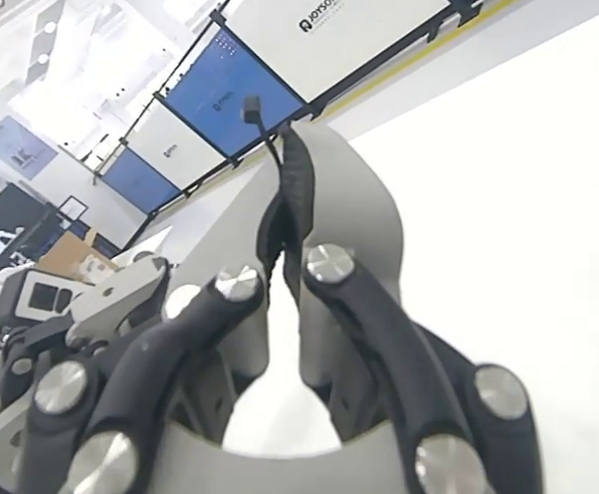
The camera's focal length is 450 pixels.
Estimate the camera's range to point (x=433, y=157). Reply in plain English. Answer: That's 48.0 centimeters.
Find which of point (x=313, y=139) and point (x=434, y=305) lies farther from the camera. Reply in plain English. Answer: Probably point (x=434, y=305).
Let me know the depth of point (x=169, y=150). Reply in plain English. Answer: Somewhere near 386.6 centimeters.
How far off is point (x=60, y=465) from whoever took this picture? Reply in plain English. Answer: Point (x=60, y=465) sits about 7.1 centimeters away.
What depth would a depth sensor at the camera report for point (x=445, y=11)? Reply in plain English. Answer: 195.7 centimeters from the camera.
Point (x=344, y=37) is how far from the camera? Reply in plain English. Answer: That's 231.5 centimeters.
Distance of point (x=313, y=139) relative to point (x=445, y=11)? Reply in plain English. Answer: Approximately 227.8 centimeters.
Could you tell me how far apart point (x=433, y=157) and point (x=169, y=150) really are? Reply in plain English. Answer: roughly 370.6 centimeters
